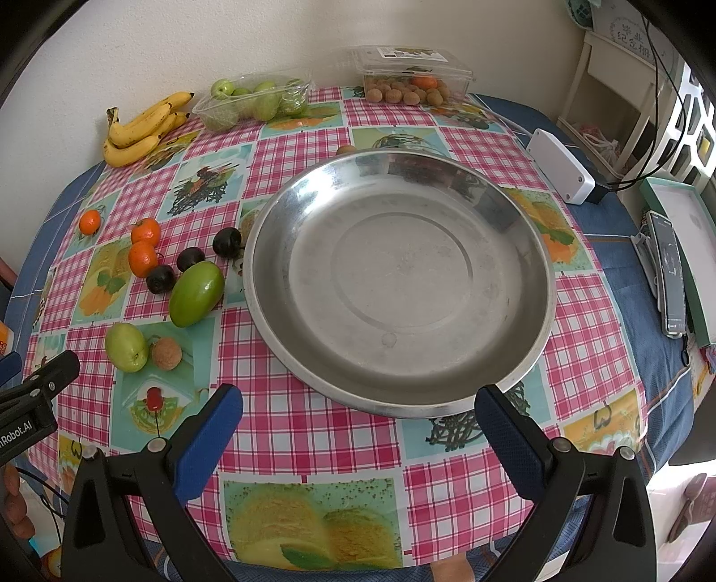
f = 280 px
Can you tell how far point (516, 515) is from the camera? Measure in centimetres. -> I'd say 12.5cm.
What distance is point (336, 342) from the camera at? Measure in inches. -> I'd estimate 7.4in.
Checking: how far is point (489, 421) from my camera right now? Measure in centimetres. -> The depth is 8.8cm.
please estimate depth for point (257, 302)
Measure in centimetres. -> Approximately 16.8cm.
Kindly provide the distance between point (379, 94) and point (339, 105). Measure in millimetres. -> Looks like 67mm.
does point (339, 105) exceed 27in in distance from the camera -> no
